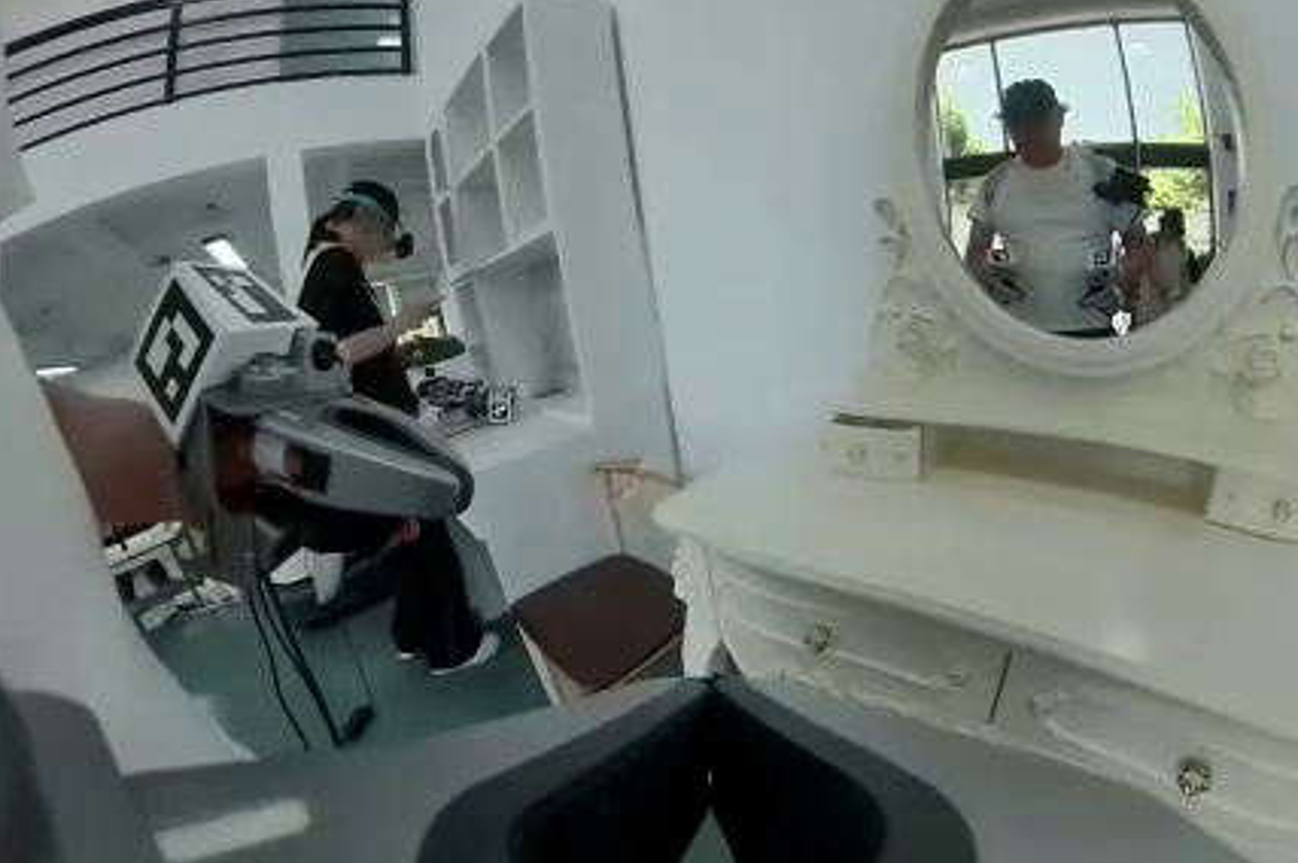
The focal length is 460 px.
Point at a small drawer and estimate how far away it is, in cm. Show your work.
Pixel: (873, 448)
Endpoints: (821, 442), (926, 456)
Apparent size = sqrt((926 - 821)**2 + (456 - 442)**2) = 106 px
Actual size ~ 16.2 cm
Distance from the camera = focal length * actual size / apparent size = 460 * 16.2 / 106 = 70.3 cm
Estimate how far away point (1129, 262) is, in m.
0.495
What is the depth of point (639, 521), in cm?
126.3
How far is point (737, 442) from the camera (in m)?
1.208
